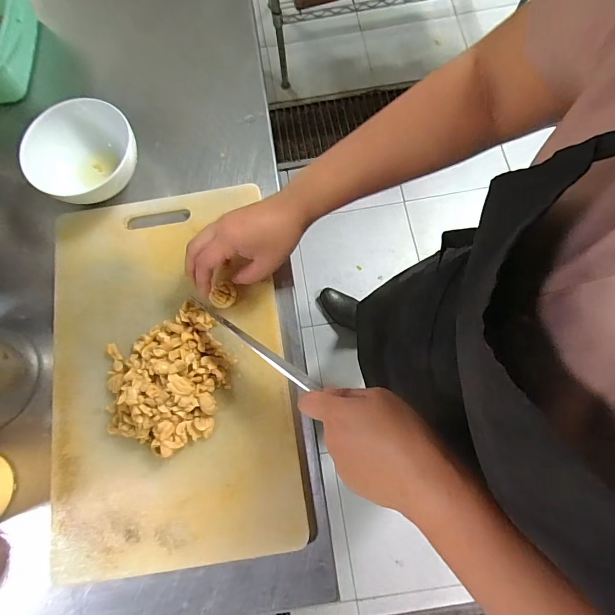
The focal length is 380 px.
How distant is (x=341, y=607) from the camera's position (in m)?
1.127

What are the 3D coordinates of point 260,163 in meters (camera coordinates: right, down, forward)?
(-0.060, -0.185, 0.493)

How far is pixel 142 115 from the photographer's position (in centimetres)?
51.6

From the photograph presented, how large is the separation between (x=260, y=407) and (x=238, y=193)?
25.9 cm

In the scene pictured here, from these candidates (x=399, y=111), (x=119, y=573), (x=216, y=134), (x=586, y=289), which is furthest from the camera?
(x=216, y=134)

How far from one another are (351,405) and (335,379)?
3.397ft

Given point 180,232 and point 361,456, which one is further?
point 180,232

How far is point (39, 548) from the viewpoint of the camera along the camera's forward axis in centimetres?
39.5

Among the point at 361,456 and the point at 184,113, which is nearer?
the point at 361,456

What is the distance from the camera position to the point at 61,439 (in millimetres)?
406

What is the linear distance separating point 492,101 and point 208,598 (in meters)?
0.508

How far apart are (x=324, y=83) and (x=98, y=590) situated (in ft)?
5.892

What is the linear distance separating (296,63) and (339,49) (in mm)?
232

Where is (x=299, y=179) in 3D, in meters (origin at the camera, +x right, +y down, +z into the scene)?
(-0.008, -0.121, 0.363)

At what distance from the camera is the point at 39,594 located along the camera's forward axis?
1.247 ft

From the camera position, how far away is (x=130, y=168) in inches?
18.38

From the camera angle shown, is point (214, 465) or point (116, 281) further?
point (116, 281)

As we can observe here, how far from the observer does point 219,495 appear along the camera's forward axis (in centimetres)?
38.2

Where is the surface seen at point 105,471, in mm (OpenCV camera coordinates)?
(-208, 169, 394)

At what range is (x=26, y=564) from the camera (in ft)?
1.287

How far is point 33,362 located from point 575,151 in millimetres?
532

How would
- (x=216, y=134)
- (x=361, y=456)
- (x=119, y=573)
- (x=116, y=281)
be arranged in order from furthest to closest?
(x=216, y=134)
(x=116, y=281)
(x=119, y=573)
(x=361, y=456)

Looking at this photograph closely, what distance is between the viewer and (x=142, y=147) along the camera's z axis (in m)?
0.523
